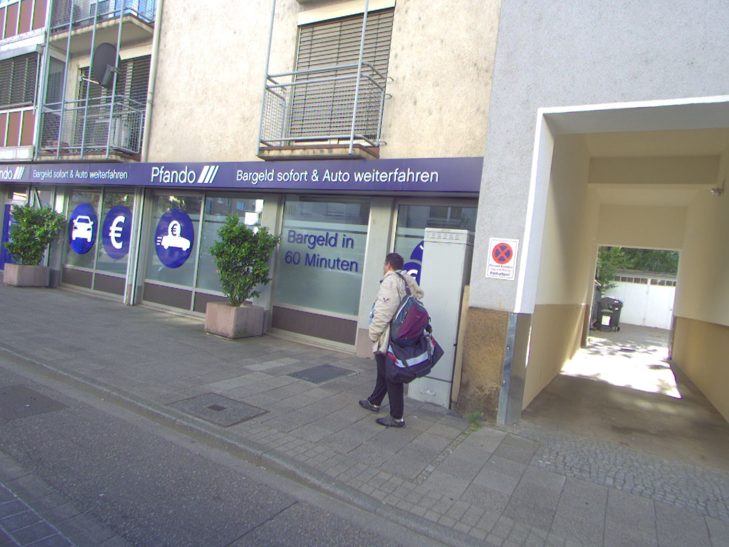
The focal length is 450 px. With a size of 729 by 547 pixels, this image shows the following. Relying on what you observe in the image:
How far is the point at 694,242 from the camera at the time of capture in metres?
10.2

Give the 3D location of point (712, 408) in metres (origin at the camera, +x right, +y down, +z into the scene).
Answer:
(5.14, 1.92, 6.38)

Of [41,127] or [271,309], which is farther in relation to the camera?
[41,127]

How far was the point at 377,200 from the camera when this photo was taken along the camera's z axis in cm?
697

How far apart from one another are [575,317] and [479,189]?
541 cm

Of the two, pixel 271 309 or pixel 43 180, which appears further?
pixel 43 180

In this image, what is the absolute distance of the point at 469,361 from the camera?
469 centimetres

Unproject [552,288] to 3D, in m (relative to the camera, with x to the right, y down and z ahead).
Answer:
(2.63, 0.20, 6.17)

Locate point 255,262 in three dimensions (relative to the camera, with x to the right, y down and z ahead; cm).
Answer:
(-181, -17, 763)

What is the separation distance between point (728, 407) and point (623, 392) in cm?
134

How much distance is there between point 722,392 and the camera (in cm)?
624

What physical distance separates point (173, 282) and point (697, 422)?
919 centimetres

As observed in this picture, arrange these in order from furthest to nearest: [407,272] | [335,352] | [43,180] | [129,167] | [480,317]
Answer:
1. [43,180]
2. [129,167]
3. [335,352]
4. [480,317]
5. [407,272]

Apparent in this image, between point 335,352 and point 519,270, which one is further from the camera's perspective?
point 335,352

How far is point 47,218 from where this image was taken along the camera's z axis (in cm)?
1112

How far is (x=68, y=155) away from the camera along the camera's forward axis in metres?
11.1

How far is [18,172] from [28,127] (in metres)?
1.15

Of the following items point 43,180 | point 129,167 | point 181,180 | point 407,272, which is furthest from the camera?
point 43,180

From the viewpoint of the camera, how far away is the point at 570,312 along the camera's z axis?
8521 millimetres

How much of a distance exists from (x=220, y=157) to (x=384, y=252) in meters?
4.05

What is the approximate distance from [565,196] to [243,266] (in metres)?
5.08

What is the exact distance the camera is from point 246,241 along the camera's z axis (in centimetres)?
746

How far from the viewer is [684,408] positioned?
20.3 feet
